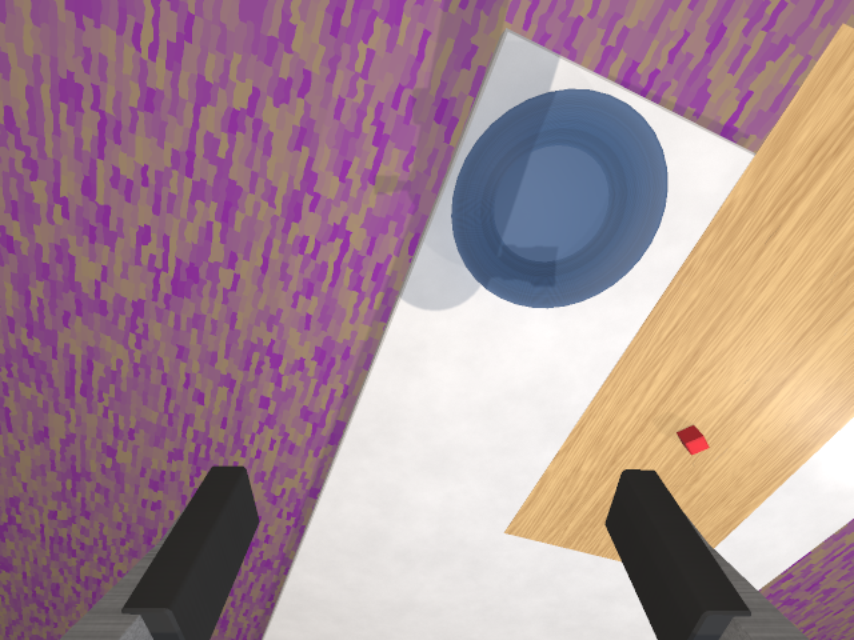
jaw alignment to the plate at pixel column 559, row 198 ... 10.4 centimetres to the right and 4.2 centimetres up
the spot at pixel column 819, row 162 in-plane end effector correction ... 29.9 centimetres to the right and 6.9 centimetres up
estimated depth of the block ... 39.7 centimetres
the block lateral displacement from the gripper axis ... 27.0 centimetres to the right
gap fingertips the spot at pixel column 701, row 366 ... 37.9 centimetres
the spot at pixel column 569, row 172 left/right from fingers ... 10.8 centimetres to the right
